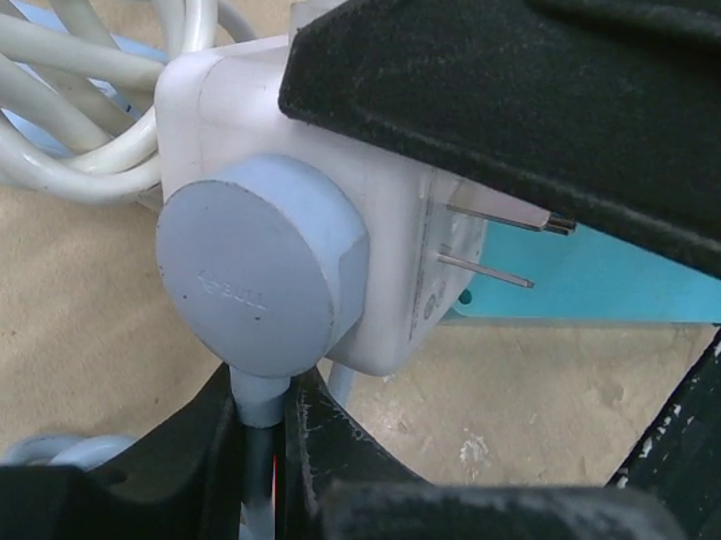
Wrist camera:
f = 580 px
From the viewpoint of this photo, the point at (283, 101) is 3 in away.
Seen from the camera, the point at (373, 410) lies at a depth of 8 in.
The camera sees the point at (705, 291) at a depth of 10 in.
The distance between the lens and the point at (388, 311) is 4 in.
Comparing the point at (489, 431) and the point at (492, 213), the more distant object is the point at (489, 431).
